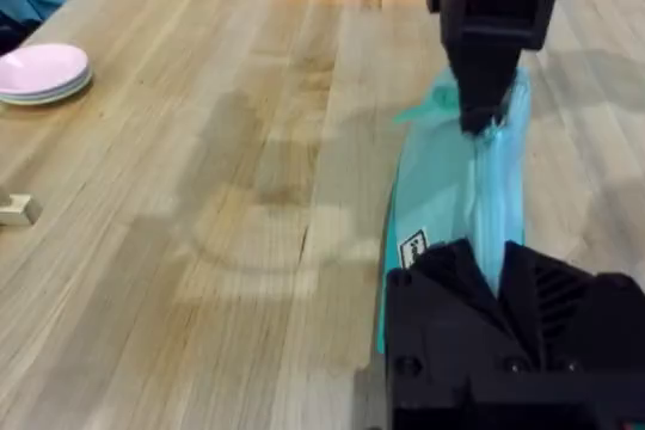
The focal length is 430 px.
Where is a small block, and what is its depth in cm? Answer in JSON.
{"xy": [19, 214], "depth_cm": 29.3}
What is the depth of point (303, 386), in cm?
24.6
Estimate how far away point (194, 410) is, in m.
0.23
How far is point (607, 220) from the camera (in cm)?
34.2
